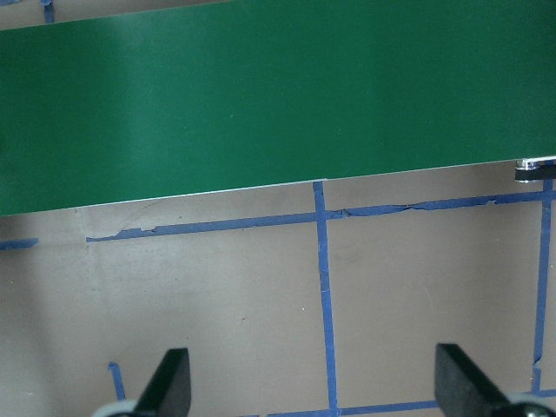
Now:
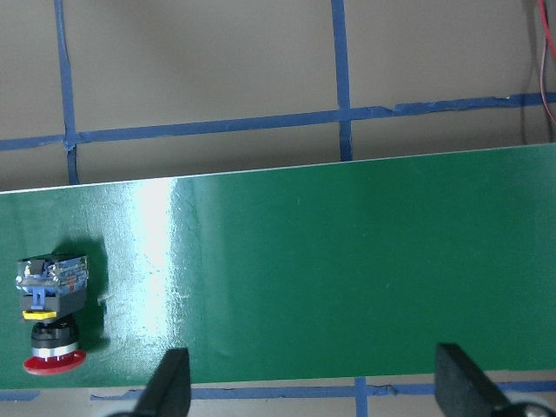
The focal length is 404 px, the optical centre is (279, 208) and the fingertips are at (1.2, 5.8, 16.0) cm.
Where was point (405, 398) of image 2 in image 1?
[357, 219]
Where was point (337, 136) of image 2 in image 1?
out of view
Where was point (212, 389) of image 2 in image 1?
[196, 224]
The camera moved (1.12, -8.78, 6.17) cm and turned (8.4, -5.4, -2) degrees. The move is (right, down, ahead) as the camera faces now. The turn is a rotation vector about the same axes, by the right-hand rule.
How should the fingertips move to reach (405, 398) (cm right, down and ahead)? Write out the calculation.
In image 1: (357, 219)
Lens distortion: small
Corrected for the turn = (357, 219) rotated by (-8.4, 5.4, 2) degrees = (397, 283)
Disparity in y = 283 - 398 = -115 px
Pixels from centre = 283 - 208 = 75 px
Depth = (focal length * move down - pixels from centre * move ahead) / disparity = (404 * (-8.78) - 75 * 6.17) / (-115) = (-3547.12 - 462.75) / (-115) = -4009.87 / (-115) = 34.9 cm
Right of the camera = (x - centre x) * depth / focal length = (405 - 279) * 34.9 / 404 = 10.9 cm
Down from the camera = (y - centre y) * depth / focal length = (398 - 208) * 34.9 / 404 = 16.4 cm
Offset = (right, down, depth) - fingertips = (10.9, 16.4, 34.9) - (1.2, 5.8, 16.0) = (9.7, 10.6, 18.9) cm
Would the fingertips close on that exact spot? no
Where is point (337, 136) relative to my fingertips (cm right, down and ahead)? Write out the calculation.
In image 1: out of view, so can't triangulate
Estimated depth: about 33.9 cm
Right of the camera = (x - centre x) * depth / focal length = (337 - 279) * 33.9 / 404 = 4.9 cm
Down from the camera = (y - centre y) * depth / focal length = (136 - 208) * 33.9 / 404 = -6.0 cm
Offset = (right, down, depth) - fingertips = (4.9, -6.0, 33.9) - (1.2, 5.8, 16.0) = (3.7, -11.8, 17.9) cm
Would the fingertips close on that exact spot? no
